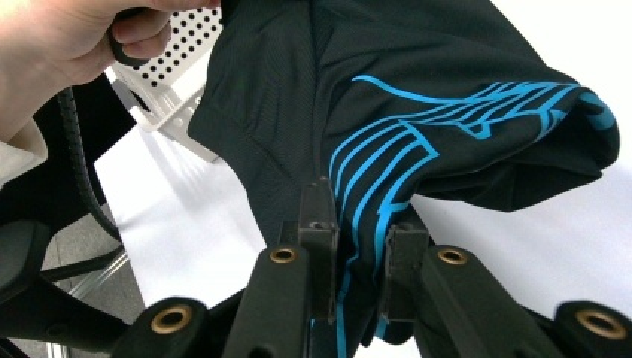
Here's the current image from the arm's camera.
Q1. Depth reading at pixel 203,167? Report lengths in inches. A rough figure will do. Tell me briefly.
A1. The z-distance from the camera to pixel 203,167 is 15 inches.

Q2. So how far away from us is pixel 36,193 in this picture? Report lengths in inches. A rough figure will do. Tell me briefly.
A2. From the viewpoint of this photo, pixel 36,193 is 43 inches away.

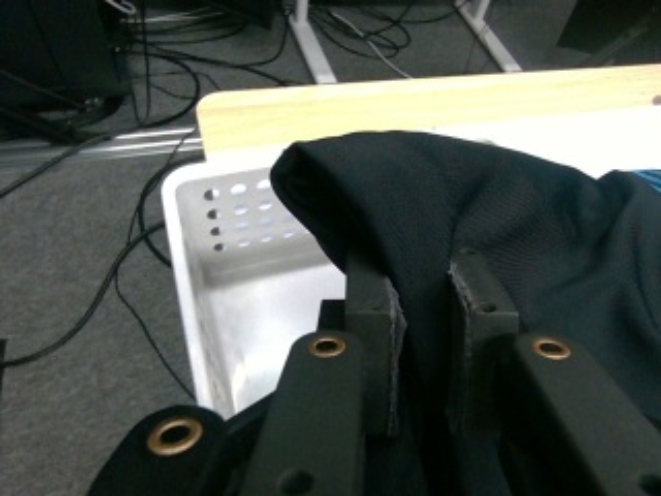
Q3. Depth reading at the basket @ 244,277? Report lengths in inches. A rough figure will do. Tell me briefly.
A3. The z-distance from the camera to the basket @ 244,277 is 12 inches.

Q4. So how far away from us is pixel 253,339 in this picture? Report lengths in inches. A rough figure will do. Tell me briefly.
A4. From the viewpoint of this photo, pixel 253,339 is 11 inches away.

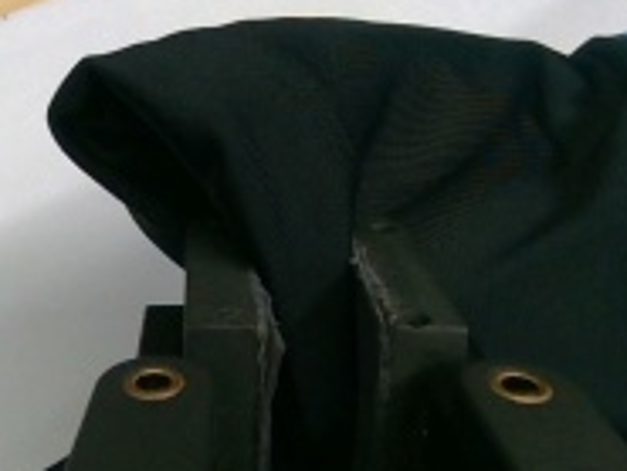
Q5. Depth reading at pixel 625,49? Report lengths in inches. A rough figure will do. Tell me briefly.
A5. The z-distance from the camera to pixel 625,49 is 6 inches.

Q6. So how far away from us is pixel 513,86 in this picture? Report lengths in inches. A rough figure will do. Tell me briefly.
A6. From the viewpoint of this photo, pixel 513,86 is 5 inches away.

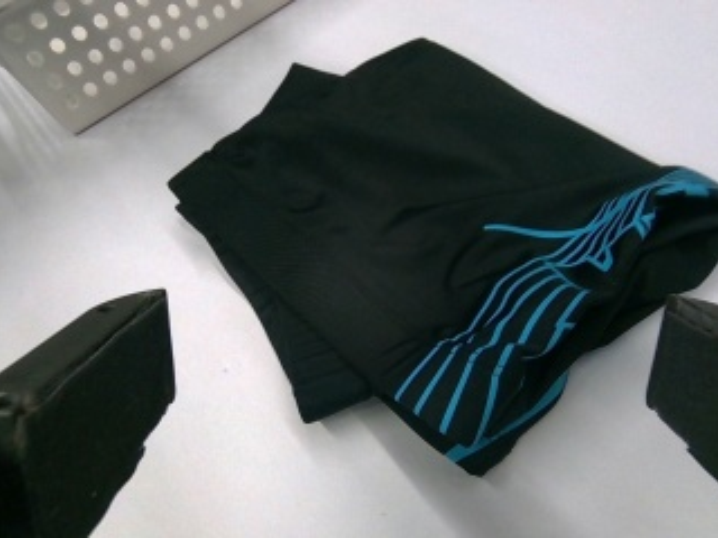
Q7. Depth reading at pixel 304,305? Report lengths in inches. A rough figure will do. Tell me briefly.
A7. The z-distance from the camera to pixel 304,305 is 8 inches.

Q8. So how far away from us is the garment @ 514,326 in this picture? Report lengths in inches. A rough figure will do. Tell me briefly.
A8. From the viewpoint of this photo, the garment @ 514,326 is 6 inches away.

